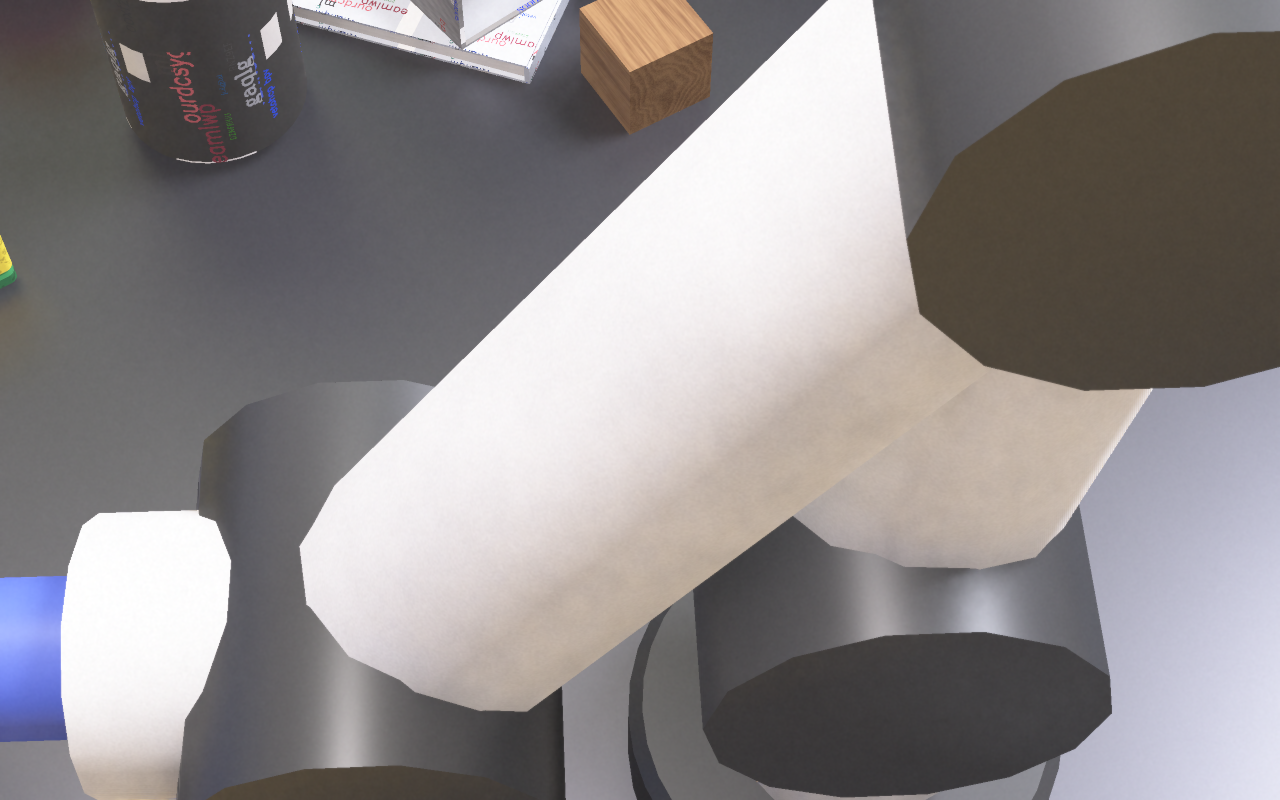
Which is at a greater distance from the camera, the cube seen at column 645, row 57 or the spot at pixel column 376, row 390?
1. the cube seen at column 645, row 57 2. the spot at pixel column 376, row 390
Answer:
1. the cube seen at column 645, row 57
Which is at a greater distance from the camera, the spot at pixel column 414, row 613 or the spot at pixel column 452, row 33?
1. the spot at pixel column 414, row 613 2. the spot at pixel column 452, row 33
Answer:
2. the spot at pixel column 452, row 33
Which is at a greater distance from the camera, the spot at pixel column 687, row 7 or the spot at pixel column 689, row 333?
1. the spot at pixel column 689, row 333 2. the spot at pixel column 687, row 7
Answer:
2. the spot at pixel column 687, row 7
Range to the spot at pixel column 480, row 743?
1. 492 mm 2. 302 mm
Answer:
1. 492 mm
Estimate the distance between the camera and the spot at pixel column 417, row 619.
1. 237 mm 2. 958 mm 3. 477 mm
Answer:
3. 477 mm
